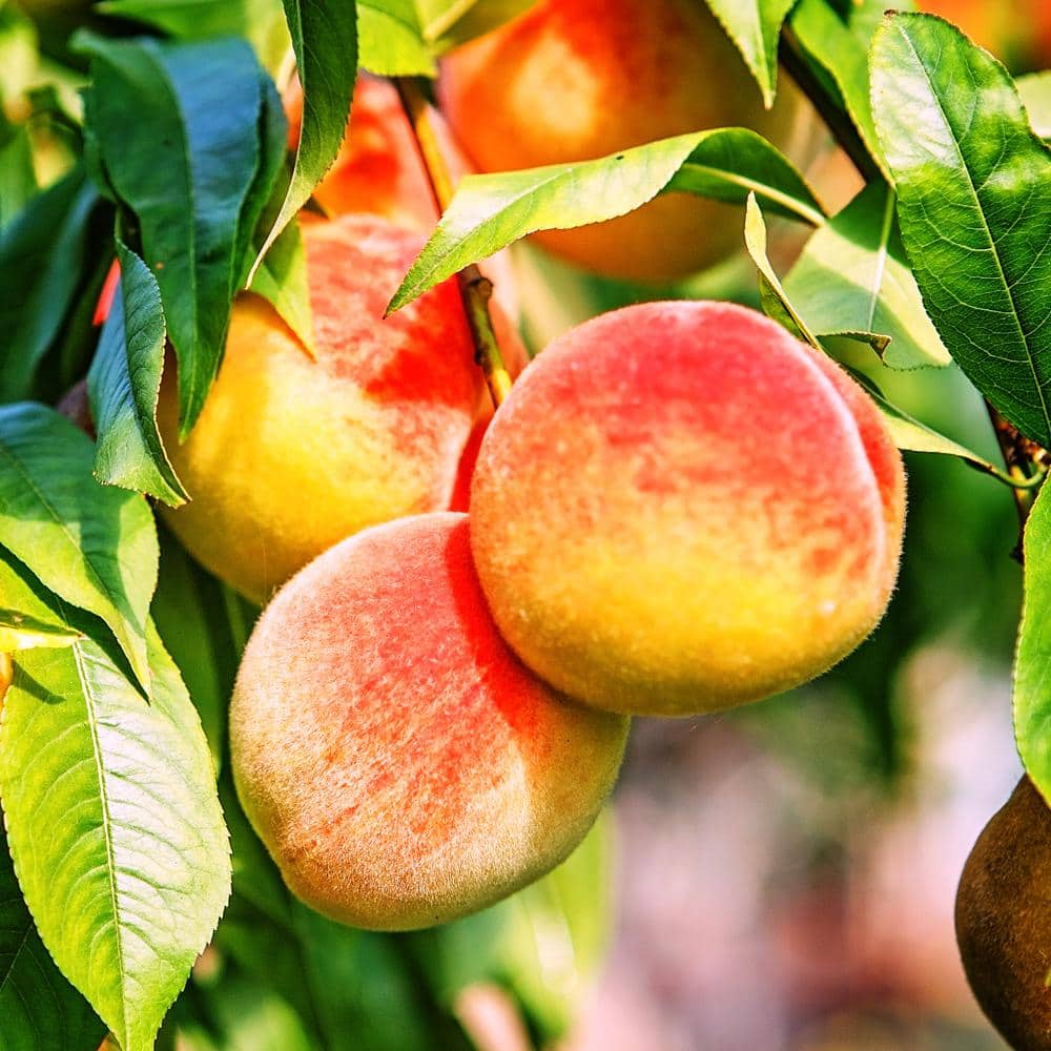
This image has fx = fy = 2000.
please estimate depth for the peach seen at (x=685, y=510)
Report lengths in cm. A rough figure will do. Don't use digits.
thirty-one centimetres
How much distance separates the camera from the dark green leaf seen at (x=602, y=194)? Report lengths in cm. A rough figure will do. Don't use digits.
thirty-five centimetres
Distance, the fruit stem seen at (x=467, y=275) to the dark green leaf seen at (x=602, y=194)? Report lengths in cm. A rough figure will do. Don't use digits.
four centimetres
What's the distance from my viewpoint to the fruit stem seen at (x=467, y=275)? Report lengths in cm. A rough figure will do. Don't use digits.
thirty-eight centimetres
